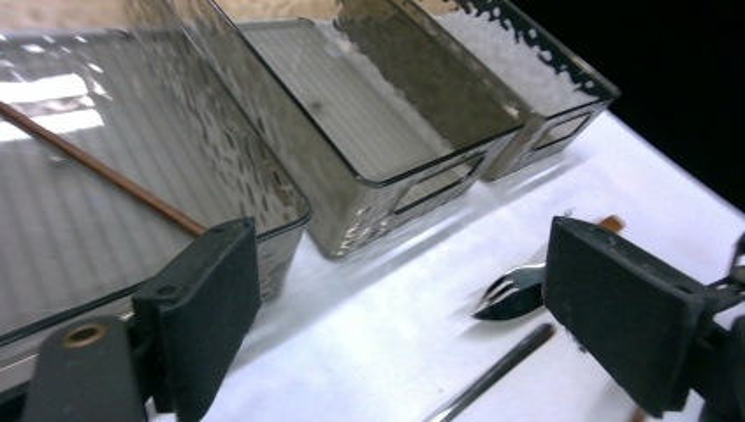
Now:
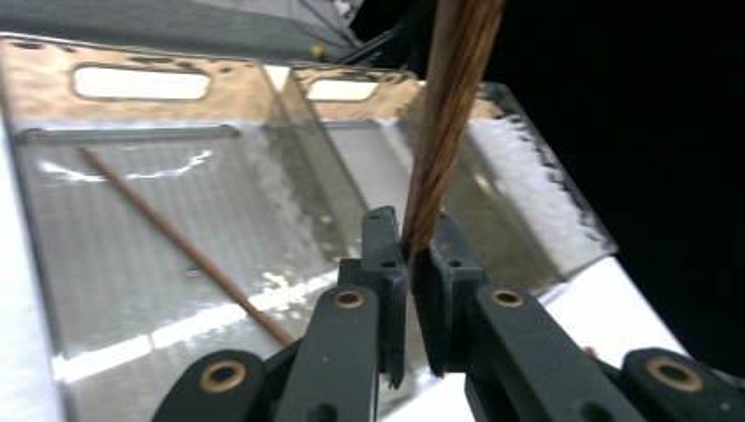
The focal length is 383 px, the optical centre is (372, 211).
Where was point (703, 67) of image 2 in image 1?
out of view
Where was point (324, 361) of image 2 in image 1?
on the gripper
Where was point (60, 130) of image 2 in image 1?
out of view
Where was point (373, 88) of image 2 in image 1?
out of view
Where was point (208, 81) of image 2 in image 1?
out of view
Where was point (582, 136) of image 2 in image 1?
[581, 32]
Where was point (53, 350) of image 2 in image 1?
out of view
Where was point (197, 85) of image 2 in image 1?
out of view
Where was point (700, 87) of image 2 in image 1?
out of view
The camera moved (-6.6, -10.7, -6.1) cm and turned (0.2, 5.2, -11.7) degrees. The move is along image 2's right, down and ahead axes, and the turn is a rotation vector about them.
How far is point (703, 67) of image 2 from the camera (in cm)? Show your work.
In image 1: out of view, so can't triangulate
Estimated depth ≈ 72.5 cm
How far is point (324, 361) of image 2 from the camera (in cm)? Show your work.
In image 1: it moves with the camera, so can't triangulate
Estimated depth ≈ 5.7 cm
